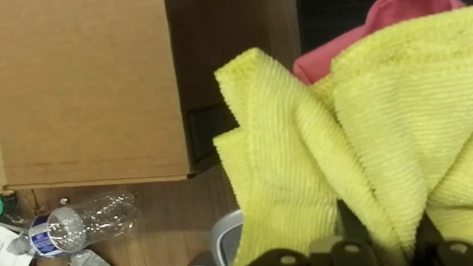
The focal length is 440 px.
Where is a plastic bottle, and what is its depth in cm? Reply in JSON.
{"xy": [94, 220], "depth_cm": 63.8}
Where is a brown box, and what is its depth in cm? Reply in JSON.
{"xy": [72, 42], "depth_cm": 31.0}
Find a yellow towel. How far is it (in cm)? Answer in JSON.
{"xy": [404, 139], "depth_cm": 14.0}
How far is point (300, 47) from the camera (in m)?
0.54
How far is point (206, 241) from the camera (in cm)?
63.6
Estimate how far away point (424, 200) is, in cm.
14.4
